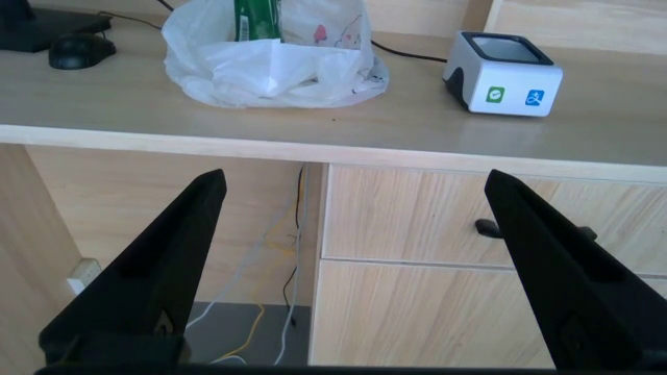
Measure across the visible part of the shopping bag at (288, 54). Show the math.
Actual size ≈ 23.6 cm
Edges: (166, 54), (374, 54)
Apparent size = 374 − 166 = 208 px
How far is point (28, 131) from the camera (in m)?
0.29
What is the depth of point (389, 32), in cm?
68.6
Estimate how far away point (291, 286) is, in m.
1.11
